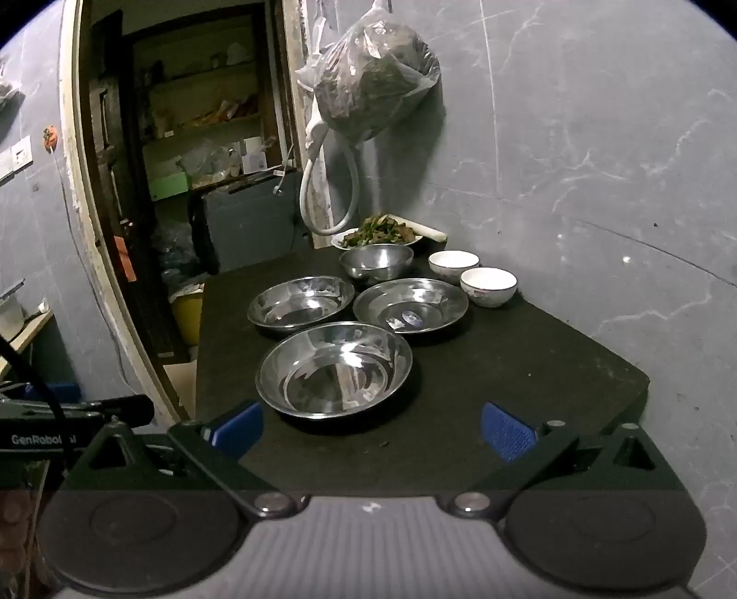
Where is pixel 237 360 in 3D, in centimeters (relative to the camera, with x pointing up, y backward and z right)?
(-4.9, -41.5, -17.4)

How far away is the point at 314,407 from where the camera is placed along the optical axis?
322 mm

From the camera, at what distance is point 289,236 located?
130.5 cm

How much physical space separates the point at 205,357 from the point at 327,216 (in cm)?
68.7

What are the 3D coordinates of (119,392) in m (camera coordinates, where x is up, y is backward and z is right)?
(-0.239, -0.911, -0.863)

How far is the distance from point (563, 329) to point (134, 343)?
1.137 metres

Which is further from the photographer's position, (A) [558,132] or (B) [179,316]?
(B) [179,316]

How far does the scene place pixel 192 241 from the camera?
167.3cm

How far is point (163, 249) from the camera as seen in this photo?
1571 millimetres

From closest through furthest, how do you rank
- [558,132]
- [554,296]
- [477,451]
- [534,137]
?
[477,451]
[558,132]
[534,137]
[554,296]

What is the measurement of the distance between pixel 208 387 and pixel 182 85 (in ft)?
6.899

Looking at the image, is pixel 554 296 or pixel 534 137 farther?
pixel 554 296

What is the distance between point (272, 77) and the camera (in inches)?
63.16

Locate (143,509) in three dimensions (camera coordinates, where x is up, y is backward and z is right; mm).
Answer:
(-31, -41, -38)

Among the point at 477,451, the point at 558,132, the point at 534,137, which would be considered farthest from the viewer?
the point at 534,137

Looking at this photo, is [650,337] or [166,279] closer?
[650,337]

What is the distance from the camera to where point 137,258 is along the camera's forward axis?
4.552 ft

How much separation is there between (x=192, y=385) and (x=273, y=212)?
94.4cm

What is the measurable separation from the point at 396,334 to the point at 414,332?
0.029 meters

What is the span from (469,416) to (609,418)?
142mm

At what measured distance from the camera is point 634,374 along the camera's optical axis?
0.990 feet

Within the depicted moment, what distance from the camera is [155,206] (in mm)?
1666

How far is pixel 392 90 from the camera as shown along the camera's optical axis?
48.3 cm
